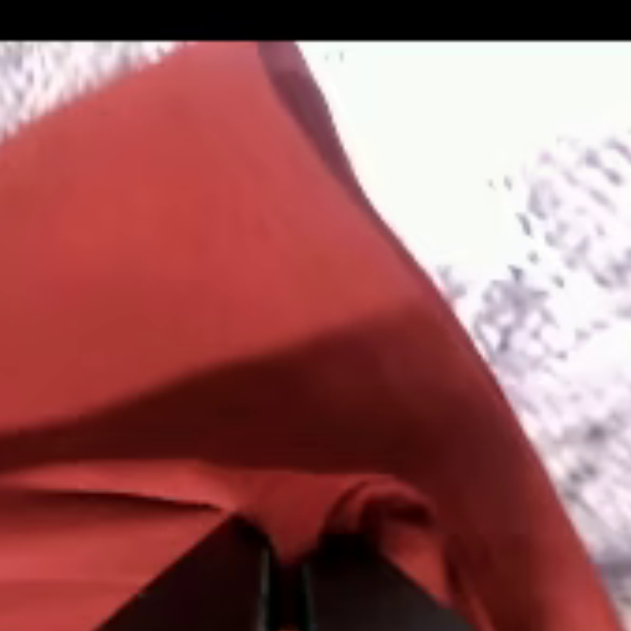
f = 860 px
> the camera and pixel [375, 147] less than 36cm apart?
yes
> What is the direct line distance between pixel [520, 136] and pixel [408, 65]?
around 2.3cm
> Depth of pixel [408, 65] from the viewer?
around 15.9cm
